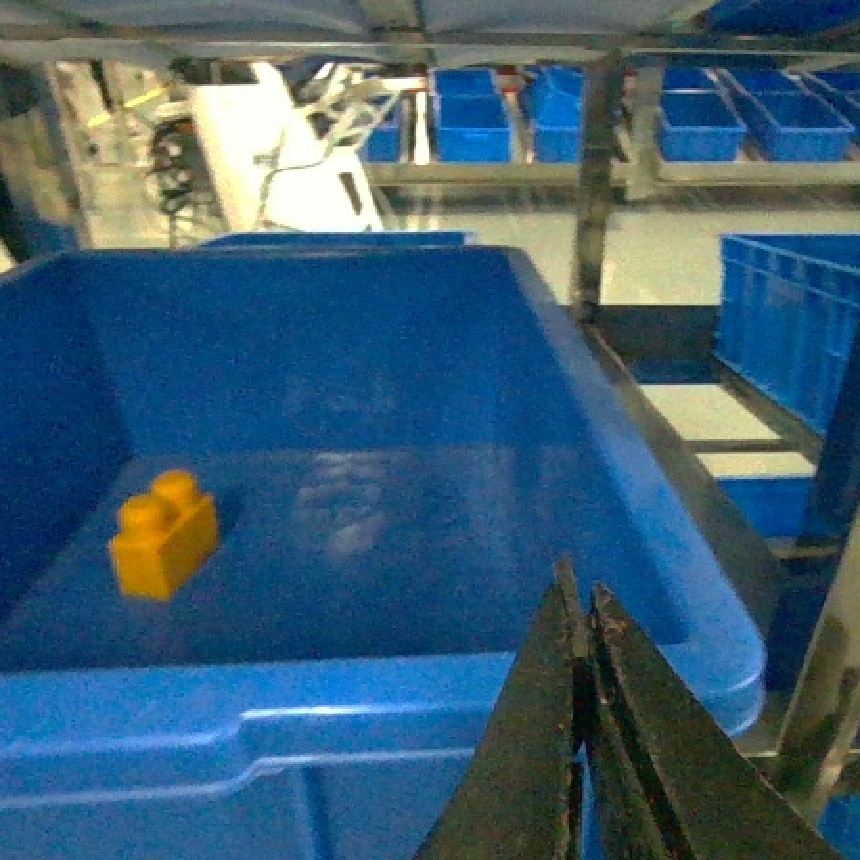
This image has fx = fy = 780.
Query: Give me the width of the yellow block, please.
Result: Maybe 0.073 metres.
